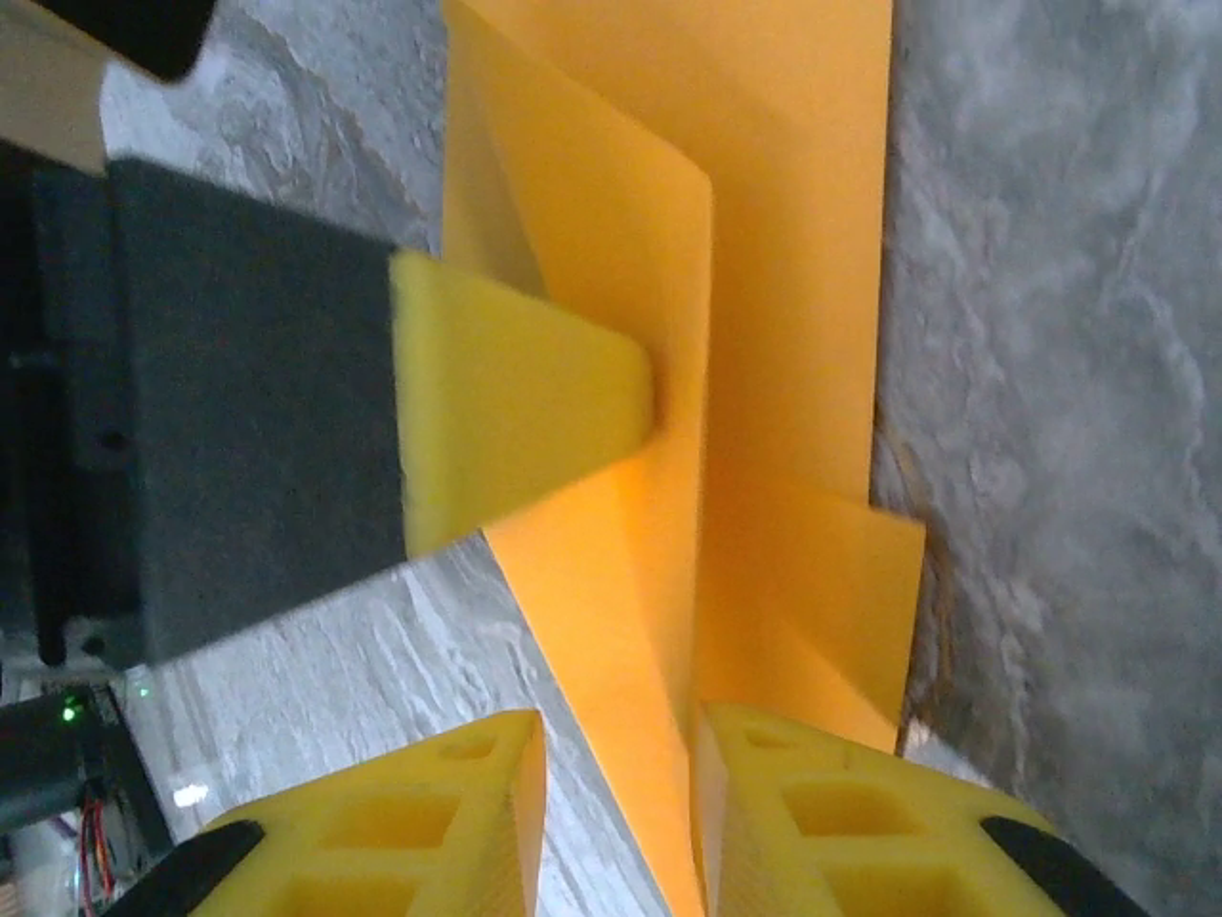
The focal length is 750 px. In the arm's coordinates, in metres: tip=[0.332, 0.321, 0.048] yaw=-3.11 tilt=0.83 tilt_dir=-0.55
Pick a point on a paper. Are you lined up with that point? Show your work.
Paper: pixel (663, 163)
Spot straight below the gripper: (744, 685)
Error right in the image ≈ -0.007 m
Error up in the image ≈ 0.079 m
Image right, in the arm's axes = (cos(yaw), sin(yaw)) = (cos(-3.11), sin(-3.11)) = (-1.000, -0.032)
Image up, in the arm's axes = (-sin(yaw), cos(yaw)) = (0.032, -1.000)
Move = error right · image right + error up · image up = -0.007 · (-1.000, -0.032) + 0.079 · (0.032, -1.000) = (0.010, -0.079) m
New position = tip + move = (0.332, 0.321) + (0.010, -0.079) = (0.342, 0.242) m
Distance to move = √(0.010² + (-0.079)²) = 0.080 m
Lined up (within 0.02 m)? 0.080 ≥ 0.02, so no
